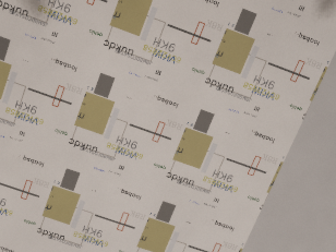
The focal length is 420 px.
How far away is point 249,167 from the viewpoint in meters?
0.244

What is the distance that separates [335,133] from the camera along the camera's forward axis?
24.2 centimetres

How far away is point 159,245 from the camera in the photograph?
0.256m

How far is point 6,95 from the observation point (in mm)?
223

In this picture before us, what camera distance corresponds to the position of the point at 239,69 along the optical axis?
0.227 m

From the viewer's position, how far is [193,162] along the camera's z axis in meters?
0.242

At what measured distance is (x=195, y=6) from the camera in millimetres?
216
